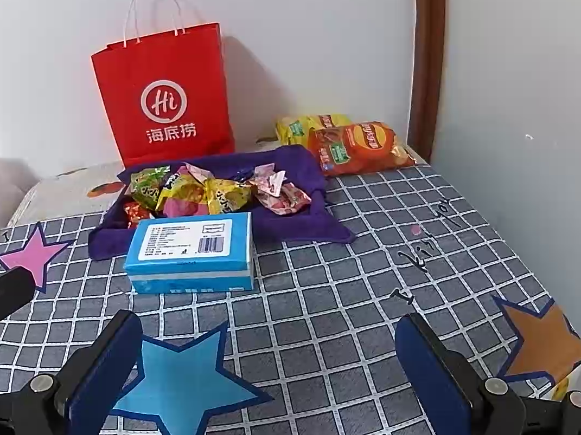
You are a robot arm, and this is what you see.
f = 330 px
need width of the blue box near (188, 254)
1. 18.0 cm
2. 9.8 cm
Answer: 2
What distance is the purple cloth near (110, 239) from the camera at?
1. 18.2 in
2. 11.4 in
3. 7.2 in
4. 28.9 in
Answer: 1
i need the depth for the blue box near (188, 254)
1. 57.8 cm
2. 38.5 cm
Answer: 2
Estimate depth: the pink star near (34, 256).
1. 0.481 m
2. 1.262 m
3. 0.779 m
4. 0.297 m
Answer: 1
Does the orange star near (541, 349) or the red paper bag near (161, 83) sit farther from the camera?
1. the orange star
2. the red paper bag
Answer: 2
